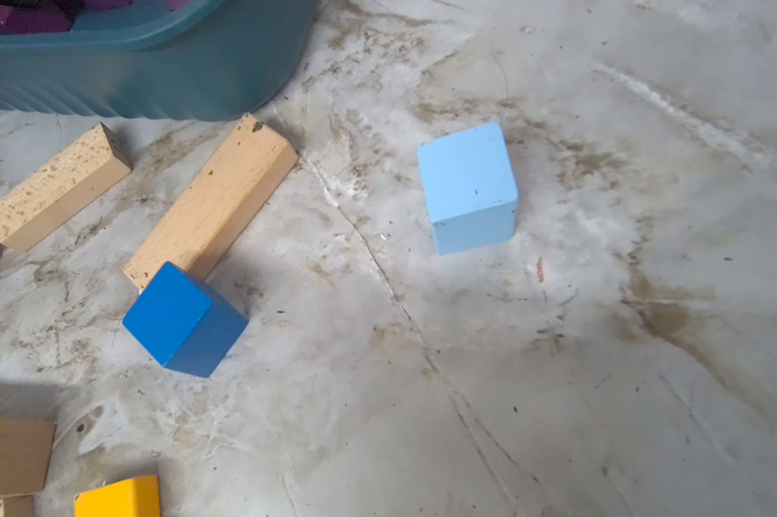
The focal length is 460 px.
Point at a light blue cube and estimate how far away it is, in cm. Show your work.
Position in the image: (469, 180)
Opposite edges: (457, 133), (483, 245)
Size in the image = √((483 - 457)² + (245 - 133)²) = 115 px
Real size ≈ 3.9 cm
Distance from the camera = focal length × real size / size in the image = 460 × 3.9 / 115 = 15.6 cm
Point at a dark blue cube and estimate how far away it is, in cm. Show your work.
Position in the image: (183, 321)
Opposite edges: (141, 293), (225, 355)
Size in the image = √((225 - 141)² + (355 - 293)²) = 104 px
Real size ≈ 4.0 cm
Distance from the camera = focal length × real size / size in the image = 460 × 4.0 / 104 = 17.7 cm
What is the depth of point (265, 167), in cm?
19.8
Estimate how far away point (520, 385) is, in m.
0.162
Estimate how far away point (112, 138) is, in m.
0.236
